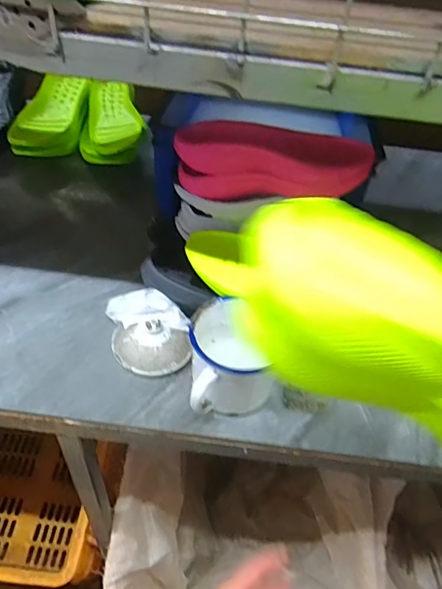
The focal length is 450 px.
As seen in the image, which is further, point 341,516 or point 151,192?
point 341,516

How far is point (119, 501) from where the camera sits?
81.6 centimetres

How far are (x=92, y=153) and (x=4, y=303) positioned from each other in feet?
1.308

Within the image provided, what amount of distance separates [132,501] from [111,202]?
54.0cm

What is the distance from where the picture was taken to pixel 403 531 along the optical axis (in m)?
1.104

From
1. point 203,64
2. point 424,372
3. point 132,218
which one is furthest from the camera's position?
point 132,218

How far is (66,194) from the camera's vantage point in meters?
0.822

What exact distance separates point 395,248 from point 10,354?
47.9 cm

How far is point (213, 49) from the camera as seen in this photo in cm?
32.5

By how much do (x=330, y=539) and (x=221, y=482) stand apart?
1.119 feet

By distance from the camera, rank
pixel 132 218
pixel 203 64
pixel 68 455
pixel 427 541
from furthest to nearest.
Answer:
pixel 427 541
pixel 132 218
pixel 68 455
pixel 203 64

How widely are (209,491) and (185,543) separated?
149 mm

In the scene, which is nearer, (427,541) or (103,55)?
(103,55)

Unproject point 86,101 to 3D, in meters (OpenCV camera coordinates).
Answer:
(-0.288, -0.413, 0.958)

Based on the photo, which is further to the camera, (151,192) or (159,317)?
(151,192)

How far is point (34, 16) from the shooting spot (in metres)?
0.322

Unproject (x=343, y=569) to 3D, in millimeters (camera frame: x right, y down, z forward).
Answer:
(233, 523, 850)

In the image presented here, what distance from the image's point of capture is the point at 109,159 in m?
0.872

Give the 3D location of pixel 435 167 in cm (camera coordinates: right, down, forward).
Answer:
(48.7, -28.9, 101.7)

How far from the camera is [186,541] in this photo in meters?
1.017

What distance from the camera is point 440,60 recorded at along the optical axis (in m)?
0.315

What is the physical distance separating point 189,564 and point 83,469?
0.554 meters

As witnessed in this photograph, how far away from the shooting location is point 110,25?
325mm
